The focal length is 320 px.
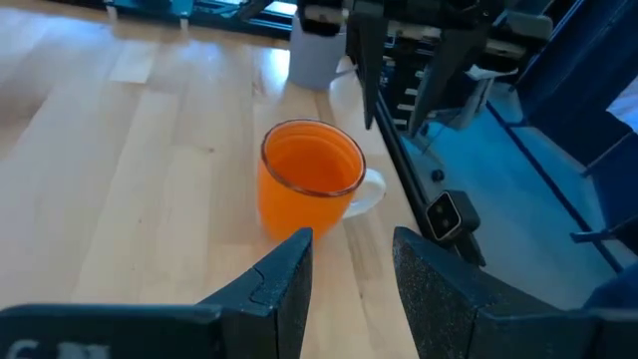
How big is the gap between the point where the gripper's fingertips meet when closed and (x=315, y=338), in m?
0.19

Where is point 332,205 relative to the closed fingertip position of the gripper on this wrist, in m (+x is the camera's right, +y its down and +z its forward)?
(-0.002, -0.002, 0.140)

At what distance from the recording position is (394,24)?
0.802 feet

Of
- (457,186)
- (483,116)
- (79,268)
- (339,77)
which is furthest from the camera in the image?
(483,116)

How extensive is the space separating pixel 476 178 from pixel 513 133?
0.72 metres

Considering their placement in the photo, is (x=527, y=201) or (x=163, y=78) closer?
(x=163, y=78)

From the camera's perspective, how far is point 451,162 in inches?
74.16

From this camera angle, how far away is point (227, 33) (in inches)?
22.49

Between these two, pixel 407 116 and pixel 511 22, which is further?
pixel 407 116

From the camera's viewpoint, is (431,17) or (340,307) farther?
(340,307)

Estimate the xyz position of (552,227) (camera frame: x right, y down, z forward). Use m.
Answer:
(1.241, 0.240, 1.718)

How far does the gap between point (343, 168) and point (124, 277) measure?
20.5cm

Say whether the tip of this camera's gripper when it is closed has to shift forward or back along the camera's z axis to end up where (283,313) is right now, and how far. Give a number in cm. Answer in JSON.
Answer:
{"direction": "back", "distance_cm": 4.7}

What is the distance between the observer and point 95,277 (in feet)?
0.84

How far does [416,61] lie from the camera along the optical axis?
0.67 m

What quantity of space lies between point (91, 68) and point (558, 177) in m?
2.43

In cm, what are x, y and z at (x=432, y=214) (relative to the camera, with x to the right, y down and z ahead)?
(12.4, 3.6, 36.2)

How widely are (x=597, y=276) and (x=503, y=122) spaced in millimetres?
1204

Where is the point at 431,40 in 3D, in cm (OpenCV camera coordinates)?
(8.4, -10.9, 24.5)

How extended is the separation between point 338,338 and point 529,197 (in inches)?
77.40

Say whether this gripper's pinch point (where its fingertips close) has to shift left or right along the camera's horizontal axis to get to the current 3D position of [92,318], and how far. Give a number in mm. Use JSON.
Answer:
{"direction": "left", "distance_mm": 35}

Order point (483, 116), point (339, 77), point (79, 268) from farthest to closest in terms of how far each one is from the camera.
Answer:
point (483, 116) → point (339, 77) → point (79, 268)

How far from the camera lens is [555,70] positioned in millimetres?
2218

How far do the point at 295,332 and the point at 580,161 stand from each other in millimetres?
2678

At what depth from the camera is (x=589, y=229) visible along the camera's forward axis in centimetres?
176.9

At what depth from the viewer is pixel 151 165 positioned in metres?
0.34

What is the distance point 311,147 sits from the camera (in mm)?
296
